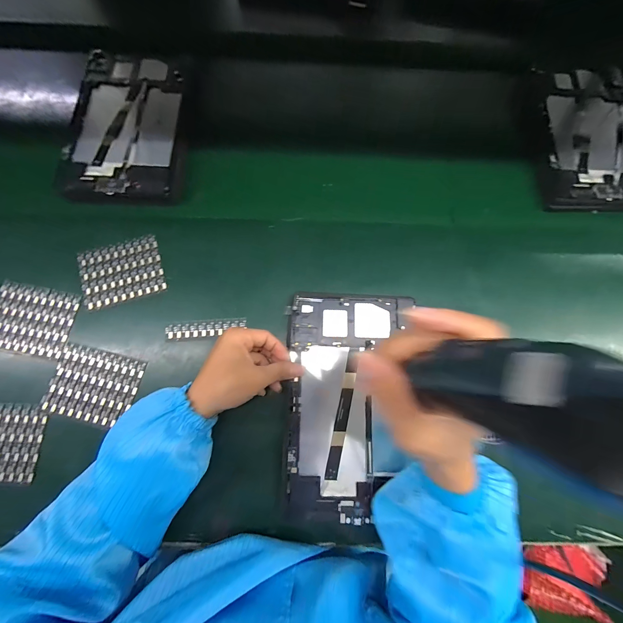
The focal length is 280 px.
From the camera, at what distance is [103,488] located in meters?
0.24

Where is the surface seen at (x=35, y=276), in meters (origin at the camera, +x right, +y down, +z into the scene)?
(-0.871, -0.111, 0.870)

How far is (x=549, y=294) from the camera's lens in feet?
1.22

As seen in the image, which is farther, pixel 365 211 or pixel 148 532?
pixel 365 211

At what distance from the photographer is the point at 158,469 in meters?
0.24

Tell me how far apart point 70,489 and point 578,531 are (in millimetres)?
543

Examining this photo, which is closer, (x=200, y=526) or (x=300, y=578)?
(x=300, y=578)

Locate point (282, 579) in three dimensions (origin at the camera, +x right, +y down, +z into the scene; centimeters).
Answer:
(-2.6, 24.2, 24.9)

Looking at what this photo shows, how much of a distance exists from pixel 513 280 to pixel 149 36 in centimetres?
112.1

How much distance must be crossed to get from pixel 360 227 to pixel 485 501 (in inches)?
13.44

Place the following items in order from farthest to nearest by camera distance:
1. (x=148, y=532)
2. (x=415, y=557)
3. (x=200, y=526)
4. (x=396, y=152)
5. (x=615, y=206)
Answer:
(x=396, y=152), (x=615, y=206), (x=200, y=526), (x=148, y=532), (x=415, y=557)

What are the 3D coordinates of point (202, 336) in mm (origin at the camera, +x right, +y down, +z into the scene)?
(-137, 32, 349)

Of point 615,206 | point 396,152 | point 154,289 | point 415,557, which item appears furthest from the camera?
point 396,152

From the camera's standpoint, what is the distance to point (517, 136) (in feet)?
1.46

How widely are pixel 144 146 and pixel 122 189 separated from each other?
0.08 m

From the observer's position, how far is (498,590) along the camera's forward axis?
20.3cm

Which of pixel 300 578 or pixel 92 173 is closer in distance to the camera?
pixel 300 578

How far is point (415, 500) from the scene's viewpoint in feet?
0.76

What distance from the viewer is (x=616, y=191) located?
39.2 cm

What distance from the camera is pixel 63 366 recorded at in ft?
1.10

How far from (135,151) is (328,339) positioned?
1.245 ft

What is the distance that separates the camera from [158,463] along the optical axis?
234 mm

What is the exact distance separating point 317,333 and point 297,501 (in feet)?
0.59
